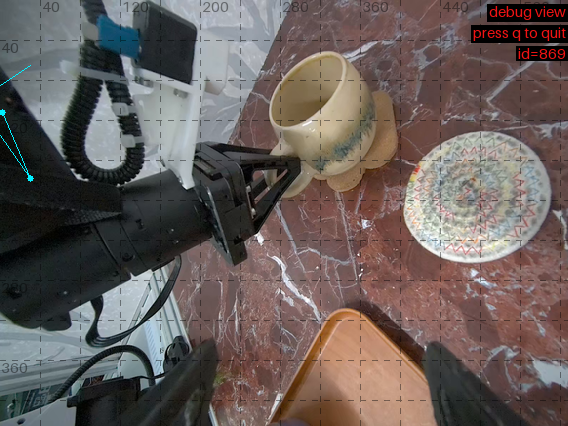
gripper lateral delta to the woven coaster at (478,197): Right by 13.6 cm
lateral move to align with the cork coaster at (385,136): Right by 7.9 cm
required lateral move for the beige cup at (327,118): Right
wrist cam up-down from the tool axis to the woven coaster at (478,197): Up by 0.9 cm
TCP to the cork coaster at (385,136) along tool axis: 21.0 cm
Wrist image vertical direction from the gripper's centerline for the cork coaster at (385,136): Up
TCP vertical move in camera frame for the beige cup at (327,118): Up
